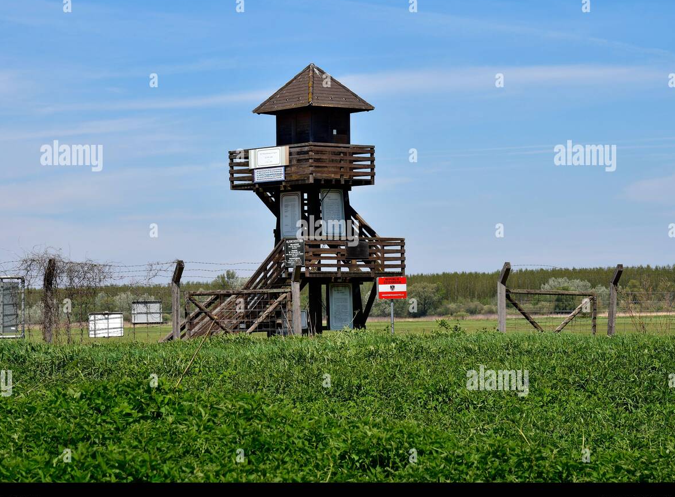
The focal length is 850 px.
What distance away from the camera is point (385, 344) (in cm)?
1890

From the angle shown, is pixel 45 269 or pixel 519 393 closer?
pixel 519 393

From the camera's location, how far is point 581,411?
12635mm

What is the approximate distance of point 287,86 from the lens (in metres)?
36.6

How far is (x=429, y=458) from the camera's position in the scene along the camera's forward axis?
9082 millimetres

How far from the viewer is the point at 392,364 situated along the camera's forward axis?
16193mm

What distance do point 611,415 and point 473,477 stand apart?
4.73 meters

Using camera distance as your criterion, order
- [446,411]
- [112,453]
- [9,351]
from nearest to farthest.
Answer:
[112,453] < [446,411] < [9,351]

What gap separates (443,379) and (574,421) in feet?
9.79

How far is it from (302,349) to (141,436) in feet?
27.4

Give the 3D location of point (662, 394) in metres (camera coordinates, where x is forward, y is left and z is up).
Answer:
(14.16, -5.38, -2.42)

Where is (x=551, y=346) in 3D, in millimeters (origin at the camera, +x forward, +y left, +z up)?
(18315, -4602, -2104)

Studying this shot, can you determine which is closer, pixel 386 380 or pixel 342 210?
pixel 386 380

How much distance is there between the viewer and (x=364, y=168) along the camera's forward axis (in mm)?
35336

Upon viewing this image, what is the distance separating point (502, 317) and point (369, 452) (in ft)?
50.1

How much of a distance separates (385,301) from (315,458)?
59552 mm

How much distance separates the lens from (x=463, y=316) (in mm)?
66067

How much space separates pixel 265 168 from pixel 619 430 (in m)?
25.3

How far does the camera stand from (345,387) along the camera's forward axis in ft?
47.2

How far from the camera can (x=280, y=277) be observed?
33.3 meters

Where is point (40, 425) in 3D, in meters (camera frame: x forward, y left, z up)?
(10.18, 3.57, -2.12)

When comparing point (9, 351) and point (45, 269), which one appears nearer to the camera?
point (9, 351)

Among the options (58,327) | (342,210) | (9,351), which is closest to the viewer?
(9,351)
